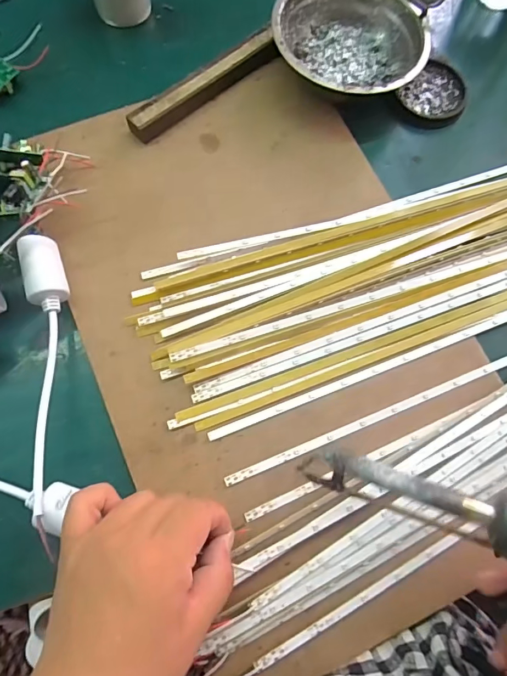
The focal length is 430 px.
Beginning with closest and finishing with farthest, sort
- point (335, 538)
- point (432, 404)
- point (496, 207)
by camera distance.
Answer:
point (335, 538), point (432, 404), point (496, 207)

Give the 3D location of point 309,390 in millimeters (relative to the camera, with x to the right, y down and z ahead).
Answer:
(40, 38, 305)

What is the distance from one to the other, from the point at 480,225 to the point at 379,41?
19.1 cm

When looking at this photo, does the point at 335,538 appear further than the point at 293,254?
No

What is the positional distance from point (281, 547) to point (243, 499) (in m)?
0.038

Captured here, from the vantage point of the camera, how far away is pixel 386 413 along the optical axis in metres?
0.303

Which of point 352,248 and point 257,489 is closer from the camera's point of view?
point 257,489

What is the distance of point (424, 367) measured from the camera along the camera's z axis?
0.316m

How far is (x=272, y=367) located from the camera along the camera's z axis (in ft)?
0.993

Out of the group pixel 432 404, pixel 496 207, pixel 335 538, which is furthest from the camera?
pixel 496 207

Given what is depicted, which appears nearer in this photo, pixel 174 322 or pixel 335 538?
pixel 335 538

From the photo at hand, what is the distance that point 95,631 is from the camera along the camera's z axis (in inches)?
7.59

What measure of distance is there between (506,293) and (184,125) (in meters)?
0.289

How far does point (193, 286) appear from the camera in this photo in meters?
0.319

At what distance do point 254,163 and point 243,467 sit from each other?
23.9 centimetres

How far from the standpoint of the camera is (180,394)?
29.7 centimetres

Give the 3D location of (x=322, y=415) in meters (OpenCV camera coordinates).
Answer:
(0.049, 0.054, 0.301)

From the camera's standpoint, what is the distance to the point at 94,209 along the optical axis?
33.1 cm

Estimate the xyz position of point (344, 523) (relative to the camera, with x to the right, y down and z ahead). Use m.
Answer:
(0.058, 0.119, 0.275)

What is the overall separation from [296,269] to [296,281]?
1.0cm

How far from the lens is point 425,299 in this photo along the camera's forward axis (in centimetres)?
32.1

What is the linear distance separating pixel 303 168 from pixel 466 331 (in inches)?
7.13

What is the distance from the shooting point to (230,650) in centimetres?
25.8
